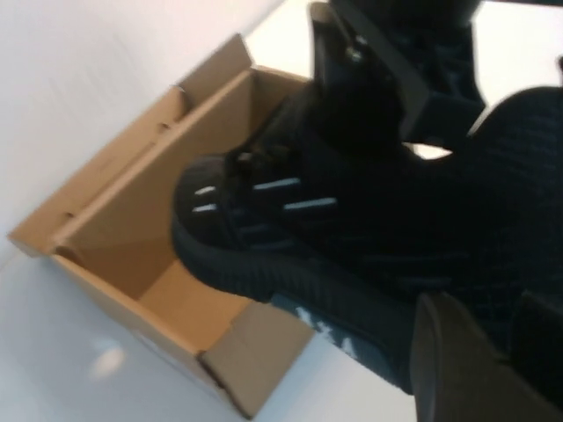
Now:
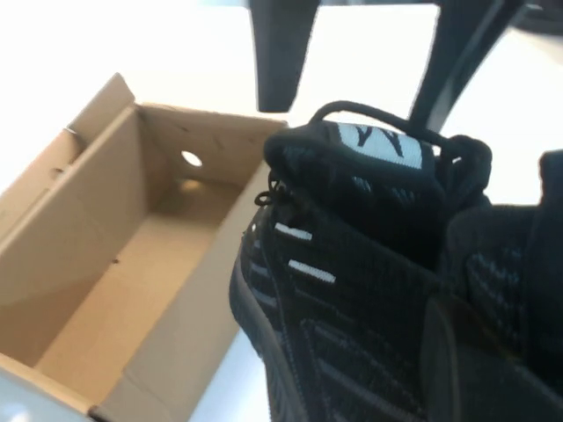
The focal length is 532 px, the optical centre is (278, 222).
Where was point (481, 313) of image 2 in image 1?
on the gripper
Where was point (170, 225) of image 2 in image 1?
hidden
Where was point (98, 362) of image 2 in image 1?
[189, 313]
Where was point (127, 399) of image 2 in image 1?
[231, 349]
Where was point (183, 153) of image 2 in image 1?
hidden
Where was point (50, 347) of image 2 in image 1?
[143, 292]
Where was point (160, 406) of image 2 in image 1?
[256, 362]
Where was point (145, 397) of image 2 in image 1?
[246, 351]
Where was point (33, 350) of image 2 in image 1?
[129, 292]
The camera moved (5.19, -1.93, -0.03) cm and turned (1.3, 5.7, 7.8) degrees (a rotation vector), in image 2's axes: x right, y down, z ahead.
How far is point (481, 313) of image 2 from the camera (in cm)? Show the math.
Same point in image 1: it moves with the camera, so can't triangulate
Depth by eye ≈ 10.5 cm
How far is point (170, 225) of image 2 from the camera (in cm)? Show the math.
Same point in image 1: hidden, so can't triangulate
Depth by eye ≈ 67.4 cm
